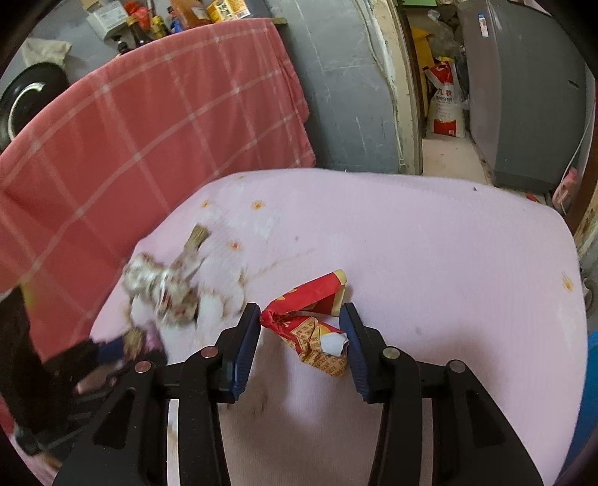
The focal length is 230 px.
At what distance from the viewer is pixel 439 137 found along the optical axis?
1.056m

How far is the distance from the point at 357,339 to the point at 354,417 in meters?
0.040

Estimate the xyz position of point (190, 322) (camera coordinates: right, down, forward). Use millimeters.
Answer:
(-78, 54, 151)

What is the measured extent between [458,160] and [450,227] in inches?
44.53

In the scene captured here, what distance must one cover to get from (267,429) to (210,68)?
1.384ft

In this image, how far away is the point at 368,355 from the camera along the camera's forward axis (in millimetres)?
76

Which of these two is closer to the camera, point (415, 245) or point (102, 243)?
point (415, 245)

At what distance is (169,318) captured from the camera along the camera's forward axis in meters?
0.150

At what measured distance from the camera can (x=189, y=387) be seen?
57mm

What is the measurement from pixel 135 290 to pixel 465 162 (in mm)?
1305

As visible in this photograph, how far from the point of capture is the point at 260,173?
26.7 centimetres

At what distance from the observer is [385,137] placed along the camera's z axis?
51.4 centimetres

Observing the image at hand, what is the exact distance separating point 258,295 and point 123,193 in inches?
9.08

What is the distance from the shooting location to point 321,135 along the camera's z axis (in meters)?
0.589

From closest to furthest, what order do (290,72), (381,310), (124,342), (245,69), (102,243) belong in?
1. (381,310)
2. (124,342)
3. (102,243)
4. (245,69)
5. (290,72)

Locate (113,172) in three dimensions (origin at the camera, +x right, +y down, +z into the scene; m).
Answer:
(-0.223, -0.094, 0.203)

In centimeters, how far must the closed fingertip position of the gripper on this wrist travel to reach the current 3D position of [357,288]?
3.7

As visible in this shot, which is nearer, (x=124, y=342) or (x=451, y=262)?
(x=451, y=262)

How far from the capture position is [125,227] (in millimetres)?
244

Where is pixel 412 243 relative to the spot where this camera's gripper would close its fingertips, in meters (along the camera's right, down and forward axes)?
(0.074, -0.040, 0.006)

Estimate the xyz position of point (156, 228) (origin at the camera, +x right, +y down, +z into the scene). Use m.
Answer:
(-0.186, -0.027, 0.265)

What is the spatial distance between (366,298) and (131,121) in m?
0.314

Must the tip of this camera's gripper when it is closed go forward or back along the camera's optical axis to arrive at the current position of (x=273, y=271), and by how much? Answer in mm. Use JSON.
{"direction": "forward", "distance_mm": 36}

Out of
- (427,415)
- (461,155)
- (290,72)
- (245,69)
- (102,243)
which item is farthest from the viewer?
(461,155)

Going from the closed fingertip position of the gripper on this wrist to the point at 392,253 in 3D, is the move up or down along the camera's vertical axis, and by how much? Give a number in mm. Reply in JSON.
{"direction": "up", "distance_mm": 34}

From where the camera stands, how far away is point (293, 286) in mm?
150
